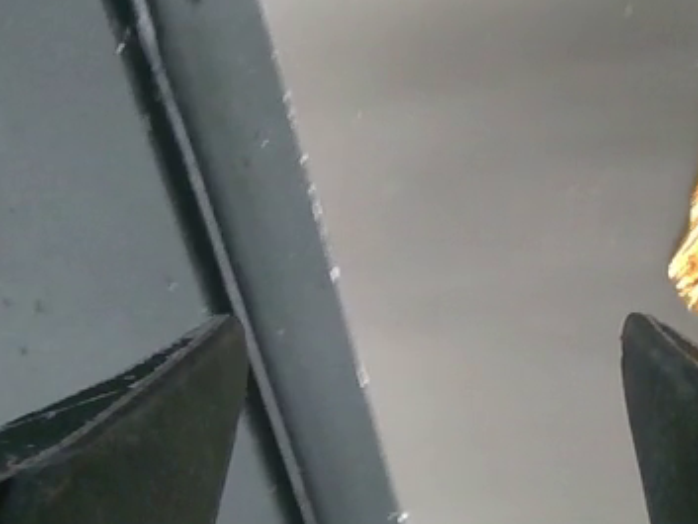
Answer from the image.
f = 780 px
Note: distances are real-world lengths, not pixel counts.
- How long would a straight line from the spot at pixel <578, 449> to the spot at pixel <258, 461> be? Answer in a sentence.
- From the spot at pixel <578, 449> to the spot at pixel <258, 461> it is 10.5 cm.
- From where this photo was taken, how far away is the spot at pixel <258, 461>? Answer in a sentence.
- In camera coordinates, the spot at pixel <258, 461> has a depth of 26.5 cm.
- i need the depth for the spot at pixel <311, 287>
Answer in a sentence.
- Measured from the camera, the spot at pixel <311, 287> is 24.0 cm away.
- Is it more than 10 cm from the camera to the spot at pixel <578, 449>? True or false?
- true
